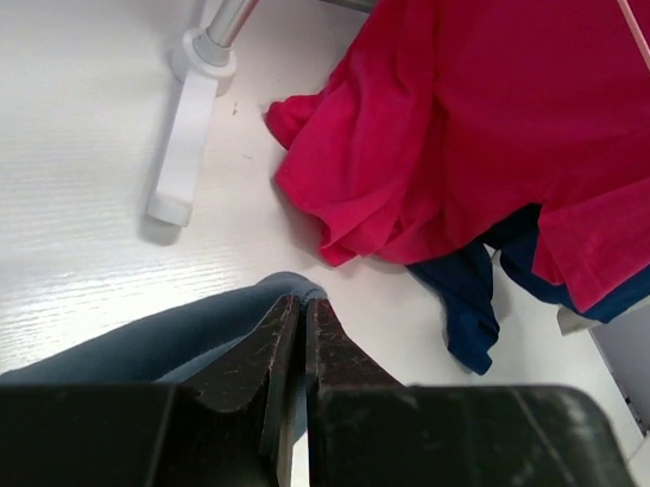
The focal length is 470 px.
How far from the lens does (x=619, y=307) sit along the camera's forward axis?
41.5 centimetres

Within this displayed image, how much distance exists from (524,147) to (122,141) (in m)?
0.348

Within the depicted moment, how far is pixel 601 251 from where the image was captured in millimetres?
361

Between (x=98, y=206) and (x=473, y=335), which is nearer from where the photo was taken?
(x=98, y=206)

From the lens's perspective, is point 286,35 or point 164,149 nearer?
point 164,149

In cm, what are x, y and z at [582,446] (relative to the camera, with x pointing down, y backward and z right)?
(1.4, -3.1, 1.7)

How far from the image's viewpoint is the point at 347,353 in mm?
95

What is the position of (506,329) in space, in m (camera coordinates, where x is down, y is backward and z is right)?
(0.103, -0.551, 0.217)

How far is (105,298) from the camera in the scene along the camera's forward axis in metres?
0.310

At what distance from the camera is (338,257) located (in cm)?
43.2

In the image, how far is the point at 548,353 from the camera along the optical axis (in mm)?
581

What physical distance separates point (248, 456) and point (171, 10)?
500mm

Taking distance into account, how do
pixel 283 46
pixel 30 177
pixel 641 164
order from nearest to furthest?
pixel 30 177 < pixel 641 164 < pixel 283 46

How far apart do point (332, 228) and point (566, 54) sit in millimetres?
251

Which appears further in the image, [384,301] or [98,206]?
[384,301]

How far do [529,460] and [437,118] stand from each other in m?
0.518

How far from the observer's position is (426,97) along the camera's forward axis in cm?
51.3

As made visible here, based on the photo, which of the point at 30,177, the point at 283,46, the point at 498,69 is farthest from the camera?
the point at 283,46

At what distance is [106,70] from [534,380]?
21.58 inches

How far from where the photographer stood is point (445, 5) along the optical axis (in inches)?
19.95

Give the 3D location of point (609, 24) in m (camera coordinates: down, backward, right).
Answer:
(-0.176, -0.375, 0.228)

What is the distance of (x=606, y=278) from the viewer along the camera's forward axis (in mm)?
366

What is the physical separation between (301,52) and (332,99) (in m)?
0.105
